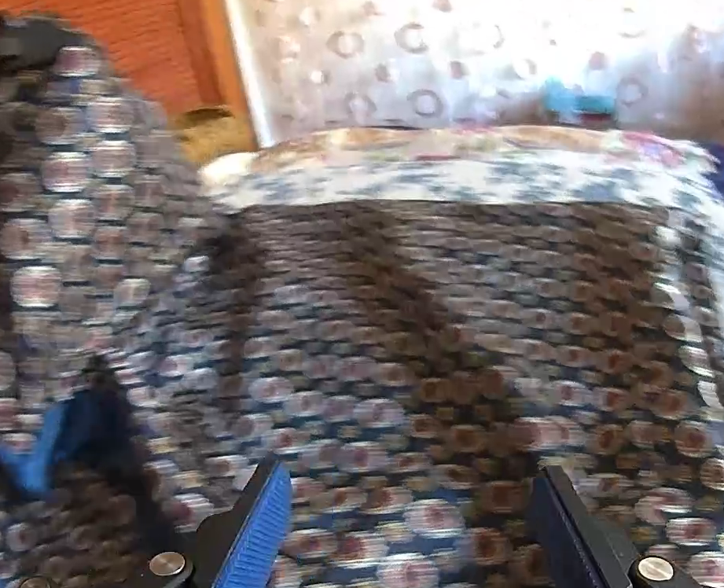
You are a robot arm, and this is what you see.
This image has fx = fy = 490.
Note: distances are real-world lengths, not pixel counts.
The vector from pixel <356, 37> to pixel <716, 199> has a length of 2021 mm.
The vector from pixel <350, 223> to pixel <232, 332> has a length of 123 mm.
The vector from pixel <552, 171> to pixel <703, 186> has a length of 143 mm.
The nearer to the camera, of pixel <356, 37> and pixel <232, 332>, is pixel <232, 332>.
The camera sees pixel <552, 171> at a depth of 407 mm.
